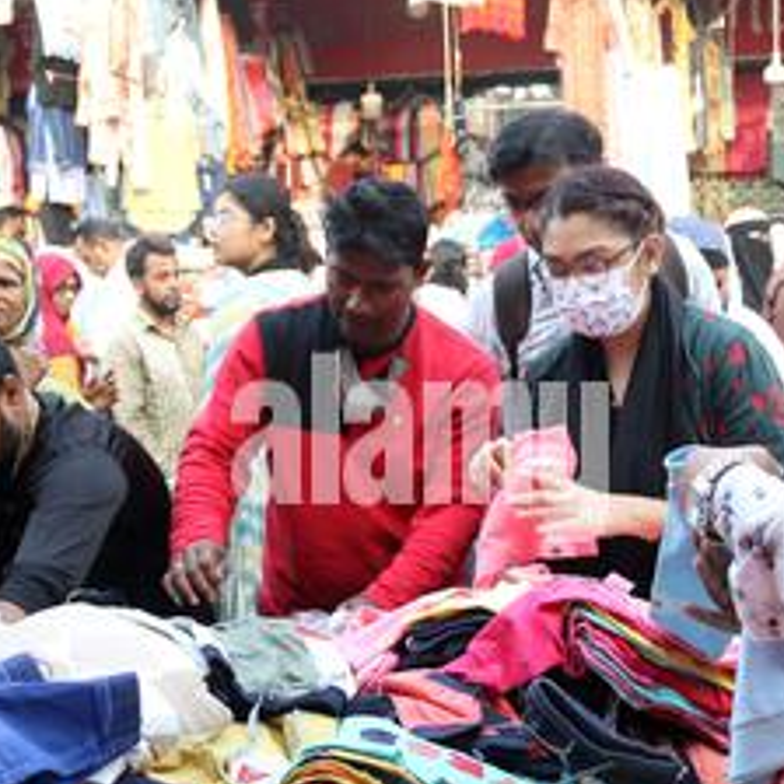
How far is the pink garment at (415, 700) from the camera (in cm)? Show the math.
Opposite edges: (362, 687), (483, 716)
Actual span ≈ 16.0 cm
Span in the image = √((483 - 362)² + (716 - 687)²) = 124 px
Focal length ≈ 1690 px
Depth = focal length × actual span / span in the image = 1690 × 16.0 / 124 = 218.1 cm
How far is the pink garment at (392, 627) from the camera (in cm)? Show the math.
Opposite edges: (349, 671), (541, 566)
Actual span ≈ 31.4 cm
Span in the image = √((541 - 349)² + (671 - 566)²) = 219 px
Depth = focal length × actual span / span in the image = 1690 × 31.4 / 219 = 242.3 cm
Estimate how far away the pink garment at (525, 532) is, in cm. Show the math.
Opposite edges: (564, 426), (474, 585)
Actual span ≈ 27.8 cm
Span in the image = √((564 - 474)² + (585 - 426)²) = 183 px
Depth = focal length × actual span / span in the image = 1690 × 27.8 / 183 = 256.7 cm
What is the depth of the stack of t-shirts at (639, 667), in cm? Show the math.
Opposite edges: (565, 627), (731, 717)
Actual span ≈ 24.0 cm
Span in the image = √((731 - 565)² + (717 - 627)²) = 189 px
Depth = focal length × actual span / span in the image = 1690 × 24.0 / 189 = 214.6 cm
